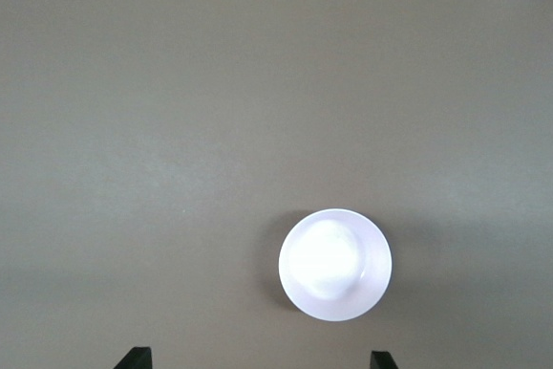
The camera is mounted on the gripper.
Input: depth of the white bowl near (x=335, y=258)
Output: About 434 millimeters
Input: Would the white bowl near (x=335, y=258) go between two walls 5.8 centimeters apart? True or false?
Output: False
